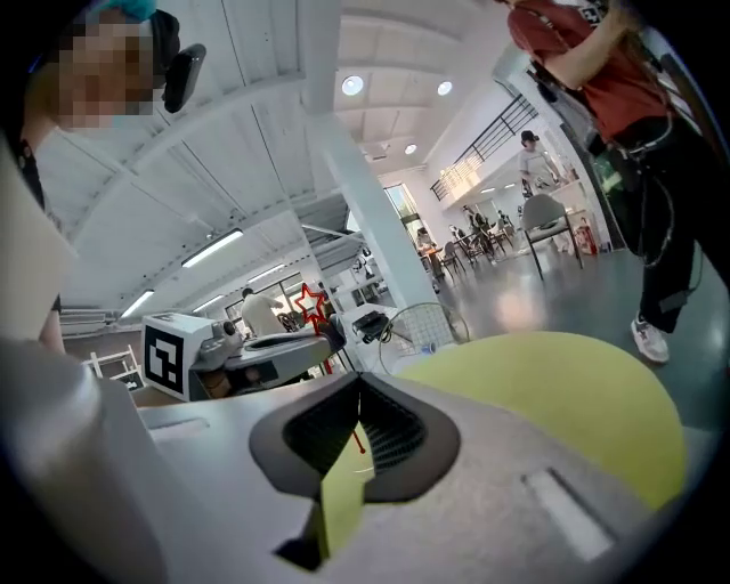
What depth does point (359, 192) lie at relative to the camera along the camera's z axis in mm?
1146

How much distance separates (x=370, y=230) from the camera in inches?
45.68

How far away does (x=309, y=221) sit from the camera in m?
1.708

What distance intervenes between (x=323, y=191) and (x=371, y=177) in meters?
1.726

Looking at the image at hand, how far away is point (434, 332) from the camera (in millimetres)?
1168

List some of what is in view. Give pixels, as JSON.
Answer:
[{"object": "star", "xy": [307, 302]}]

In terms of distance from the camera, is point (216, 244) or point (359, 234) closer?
point (359, 234)

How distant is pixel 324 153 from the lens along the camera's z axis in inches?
48.61

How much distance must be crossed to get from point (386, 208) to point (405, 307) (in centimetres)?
71.7

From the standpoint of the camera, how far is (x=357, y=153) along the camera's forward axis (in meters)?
1.153

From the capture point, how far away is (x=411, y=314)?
3.901ft

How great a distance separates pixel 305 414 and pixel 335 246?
1.568 metres

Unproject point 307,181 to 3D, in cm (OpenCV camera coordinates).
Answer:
(-84.6, -170.3, 244.1)

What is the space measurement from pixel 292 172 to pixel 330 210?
3.697ft

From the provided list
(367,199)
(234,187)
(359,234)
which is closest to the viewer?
(367,199)

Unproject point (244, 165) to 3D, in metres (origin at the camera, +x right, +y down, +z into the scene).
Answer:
(-1.367, -1.450, 1.558)

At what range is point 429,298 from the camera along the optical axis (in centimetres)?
116.2

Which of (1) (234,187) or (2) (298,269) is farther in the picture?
(2) (298,269)
